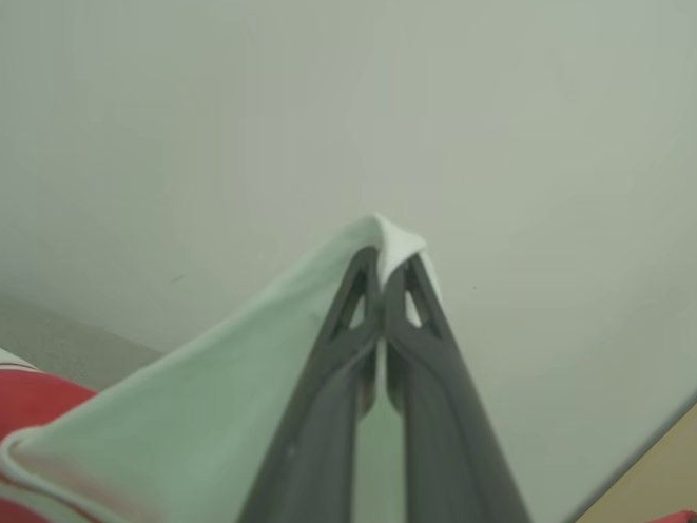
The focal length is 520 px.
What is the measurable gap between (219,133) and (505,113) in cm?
36.2

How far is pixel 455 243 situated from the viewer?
0.730 meters

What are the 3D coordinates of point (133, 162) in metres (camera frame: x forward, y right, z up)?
(0.536, -0.221, 0.102)

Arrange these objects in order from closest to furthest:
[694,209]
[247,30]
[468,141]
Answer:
1. [247,30]
2. [468,141]
3. [694,209]

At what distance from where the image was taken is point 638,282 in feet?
3.044

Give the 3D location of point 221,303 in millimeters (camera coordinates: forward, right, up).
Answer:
(649, -156, -52)

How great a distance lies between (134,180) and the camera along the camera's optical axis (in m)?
0.545

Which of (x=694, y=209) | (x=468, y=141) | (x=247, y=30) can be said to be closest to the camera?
(x=247, y=30)

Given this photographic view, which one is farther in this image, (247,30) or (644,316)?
(644,316)

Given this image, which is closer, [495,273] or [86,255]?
[86,255]

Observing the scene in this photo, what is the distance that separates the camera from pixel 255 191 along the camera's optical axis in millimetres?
596

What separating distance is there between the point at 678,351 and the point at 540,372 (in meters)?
0.411

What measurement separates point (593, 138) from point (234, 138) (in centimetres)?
50.9

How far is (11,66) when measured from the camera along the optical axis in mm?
462

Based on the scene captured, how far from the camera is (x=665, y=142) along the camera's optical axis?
0.773 m

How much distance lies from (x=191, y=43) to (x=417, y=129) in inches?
10.74

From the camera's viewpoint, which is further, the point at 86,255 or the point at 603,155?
the point at 603,155

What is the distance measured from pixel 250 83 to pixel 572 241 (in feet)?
1.837

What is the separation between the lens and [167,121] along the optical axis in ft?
1.733

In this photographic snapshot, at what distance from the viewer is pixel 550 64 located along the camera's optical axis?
639 millimetres

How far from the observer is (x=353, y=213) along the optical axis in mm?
649

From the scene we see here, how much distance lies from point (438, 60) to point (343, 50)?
0.388 feet

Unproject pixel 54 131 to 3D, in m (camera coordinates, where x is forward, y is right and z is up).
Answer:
(0.497, -0.281, 0.125)
